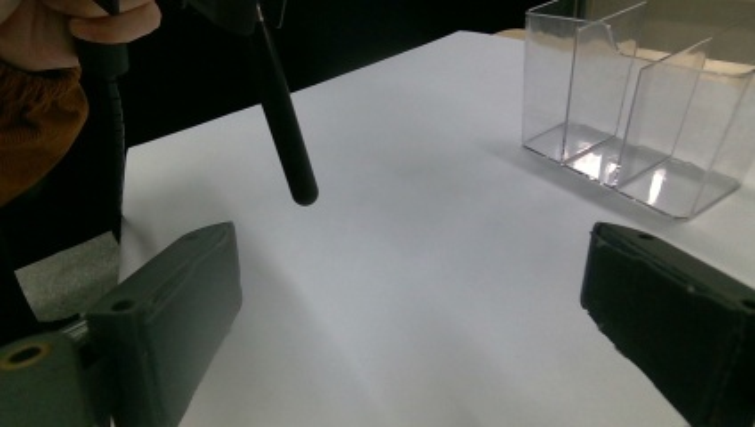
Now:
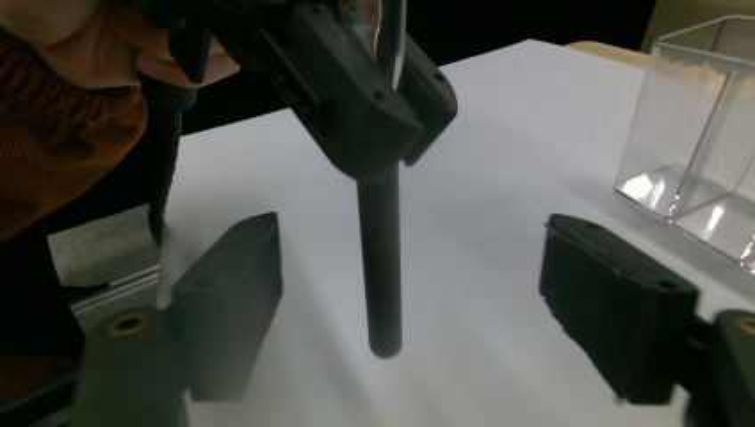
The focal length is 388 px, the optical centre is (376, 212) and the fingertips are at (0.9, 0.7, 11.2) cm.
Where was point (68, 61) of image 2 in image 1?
[9, 42]
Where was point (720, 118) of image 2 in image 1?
[580, 71]
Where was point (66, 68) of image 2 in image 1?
[8, 49]
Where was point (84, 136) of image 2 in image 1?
[30, 116]
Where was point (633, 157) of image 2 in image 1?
[531, 116]
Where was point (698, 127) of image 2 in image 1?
[566, 82]
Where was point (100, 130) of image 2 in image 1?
[45, 114]
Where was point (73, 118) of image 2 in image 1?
[18, 99]
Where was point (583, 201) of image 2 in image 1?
[499, 159]
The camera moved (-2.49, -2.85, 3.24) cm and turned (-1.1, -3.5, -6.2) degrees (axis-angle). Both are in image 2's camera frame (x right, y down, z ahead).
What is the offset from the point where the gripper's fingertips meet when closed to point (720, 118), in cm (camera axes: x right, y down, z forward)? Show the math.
In image 1: (580, 71)
Lens distortion: small
Corrected for the turn = (580, 71) rotated by (1.1, 3.5, 6.2) degrees = (628, 82)
Shift in x = 628 − 720 = -92 px
Pixels from centre = 628 − 376 = 252 px
Depth = (focal length × move right − pixels from centre × move ahead) / shift = (388 × (-2.49) − 252 × 3.24) / (-92) = (-966.12 − 816.48) / (-92) = -1782.6 / (-92) = 19.4 cm
Right of the camera ≈ 17.4 cm
Down from the camera ≈ -4.7 cm
Offset = (right, down, depth) − fingertips = (17.4, -4.7, 19.4) − (0.9, 0.7, 11.2) = (16.5, -5.4, 8.2) cm
Is that point where the fingertips would close? no
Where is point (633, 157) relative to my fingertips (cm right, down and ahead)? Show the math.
In image 1: (531, 116)
Lens distortion: small
Corrected for the turn = (531, 116) rotated by (1.1, 3.5, 6.2) degrees = (570, 124)
Shift in x = 570 − 633 = -63 px
Pixels from centre = 570 − 376 = 194 px
Depth = (focal length × move right − pixels from centre × move ahead) / shift = (388 × (-2.49) − 194 × 3.24) / (-63) = (-966.12 − 628.56) / (-63) = -1594.68 / (-63) = 25.3 cm
Right of the camera = (x − centre x) × depth / focal length = (633 − 376) × 25.3 / 388 = 16.8 cm
Down from the camera = (y − centre y) × depth / focal length = (157 − 212) × 25.3 / 388 = -3.6 cm
Offset = (right, down, depth) − fingertips = (16.8, -3.6, 25.3) − (0.9, 0.7, 11.2) = (15.9, -4.3, 14.1) cm
Is that point where the fingertips would close? no
